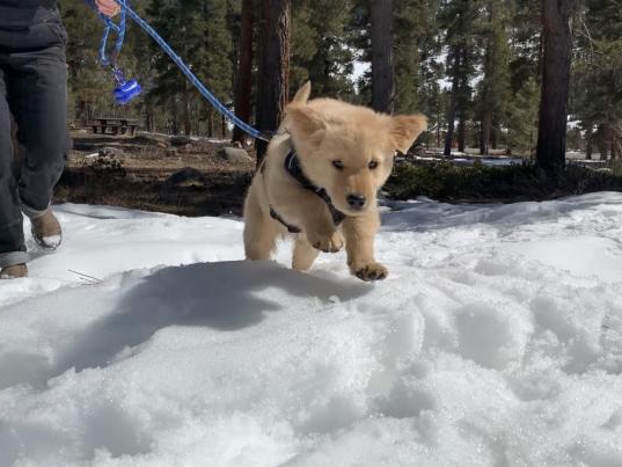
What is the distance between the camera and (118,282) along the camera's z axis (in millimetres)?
2362

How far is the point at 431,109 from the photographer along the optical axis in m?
46.4

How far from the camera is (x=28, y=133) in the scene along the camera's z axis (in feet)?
9.72

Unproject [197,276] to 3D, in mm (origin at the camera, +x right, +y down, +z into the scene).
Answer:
(-489, 185, 2403)

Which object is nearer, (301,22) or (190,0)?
(301,22)

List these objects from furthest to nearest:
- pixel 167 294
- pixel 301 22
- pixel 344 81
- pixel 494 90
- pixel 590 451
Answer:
pixel 494 90, pixel 344 81, pixel 301 22, pixel 167 294, pixel 590 451

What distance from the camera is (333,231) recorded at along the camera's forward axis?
7.69ft

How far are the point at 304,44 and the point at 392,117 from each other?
17.4 meters

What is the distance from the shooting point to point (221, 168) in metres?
11.1

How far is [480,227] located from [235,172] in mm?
6380

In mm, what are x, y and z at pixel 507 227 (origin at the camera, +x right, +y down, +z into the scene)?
(1669, -49, 4758)

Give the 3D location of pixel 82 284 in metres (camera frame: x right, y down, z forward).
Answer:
(-1.06, 0.24, 2.59)

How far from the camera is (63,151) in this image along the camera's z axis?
3.12m

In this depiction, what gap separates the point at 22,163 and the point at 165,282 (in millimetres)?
1399

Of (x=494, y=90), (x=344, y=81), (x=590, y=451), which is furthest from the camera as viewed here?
(x=494, y=90)

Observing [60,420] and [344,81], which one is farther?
[344,81]

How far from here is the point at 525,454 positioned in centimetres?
136

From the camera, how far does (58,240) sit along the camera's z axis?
3577 mm

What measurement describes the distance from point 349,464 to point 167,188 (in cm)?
733

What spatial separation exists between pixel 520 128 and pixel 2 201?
35.5 meters

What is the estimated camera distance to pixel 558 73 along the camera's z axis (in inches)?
340

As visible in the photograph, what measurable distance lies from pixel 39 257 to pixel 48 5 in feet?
4.83

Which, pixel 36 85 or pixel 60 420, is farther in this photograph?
pixel 36 85
